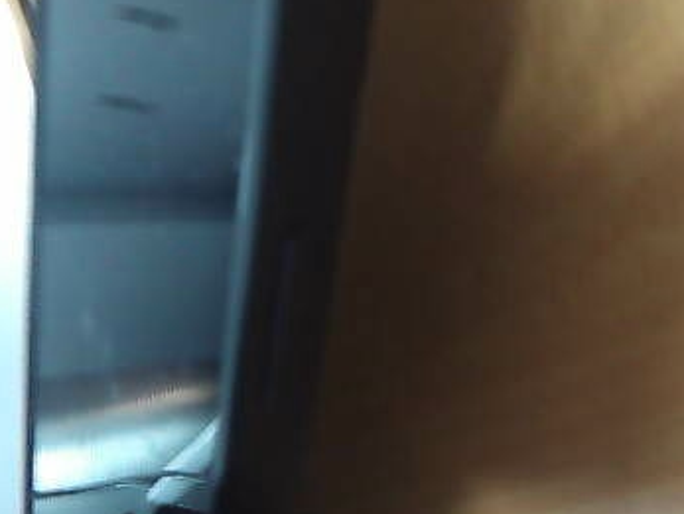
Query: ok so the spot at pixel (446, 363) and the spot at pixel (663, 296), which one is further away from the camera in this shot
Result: spot at pixel (446, 363)
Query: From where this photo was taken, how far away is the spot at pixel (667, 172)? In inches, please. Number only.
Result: 3.6
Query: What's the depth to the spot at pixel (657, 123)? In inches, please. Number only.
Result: 3.6
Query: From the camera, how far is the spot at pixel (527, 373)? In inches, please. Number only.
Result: 4.3
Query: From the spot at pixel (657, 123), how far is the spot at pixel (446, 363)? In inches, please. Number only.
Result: 1.7
